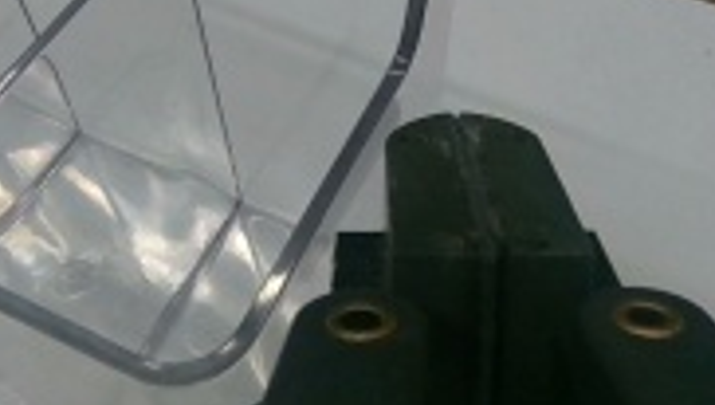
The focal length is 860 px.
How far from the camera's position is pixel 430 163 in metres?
0.093

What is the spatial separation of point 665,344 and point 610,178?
0.124 meters

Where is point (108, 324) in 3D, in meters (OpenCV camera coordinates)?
(-0.050, 0.024, 0.174)

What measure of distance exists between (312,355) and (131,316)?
11.5 cm

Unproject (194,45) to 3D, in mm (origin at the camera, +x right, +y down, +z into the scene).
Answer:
(-41, -39, 212)

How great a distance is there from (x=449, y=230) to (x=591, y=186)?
11.3 cm

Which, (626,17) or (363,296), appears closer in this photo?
(363,296)

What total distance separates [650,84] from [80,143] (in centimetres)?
13.4

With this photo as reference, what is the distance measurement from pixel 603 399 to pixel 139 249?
0.132 metres

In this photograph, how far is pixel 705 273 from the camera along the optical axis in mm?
174

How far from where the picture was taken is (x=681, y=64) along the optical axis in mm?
203

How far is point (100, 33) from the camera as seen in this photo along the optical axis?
21.4 centimetres

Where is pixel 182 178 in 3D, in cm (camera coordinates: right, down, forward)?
(-3.9, -0.5, 19.2)

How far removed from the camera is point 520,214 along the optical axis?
0.272 ft

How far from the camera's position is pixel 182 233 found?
18.4 centimetres

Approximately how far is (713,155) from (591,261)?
0.420 feet

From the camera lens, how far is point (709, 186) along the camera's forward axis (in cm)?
18.5

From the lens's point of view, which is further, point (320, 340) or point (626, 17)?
point (626, 17)

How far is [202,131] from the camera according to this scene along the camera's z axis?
199 millimetres

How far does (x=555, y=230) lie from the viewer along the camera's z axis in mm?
80
